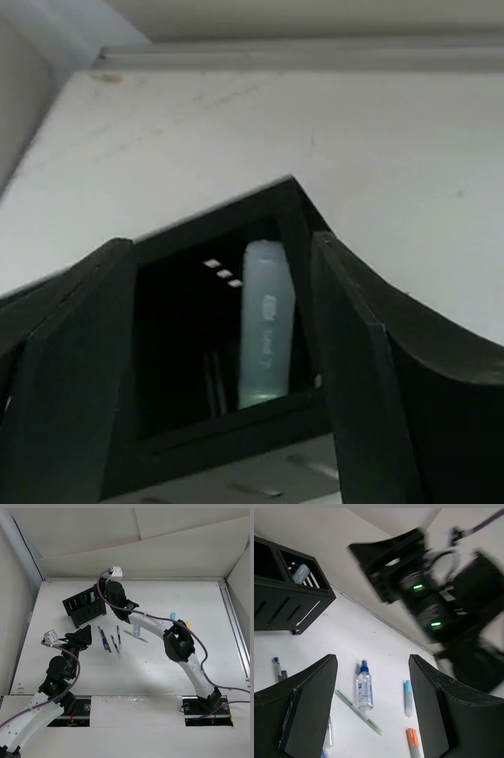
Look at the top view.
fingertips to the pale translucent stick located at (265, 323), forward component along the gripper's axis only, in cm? That'd be 3.3cm.
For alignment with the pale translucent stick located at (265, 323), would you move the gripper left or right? Right, as far as I can tell.
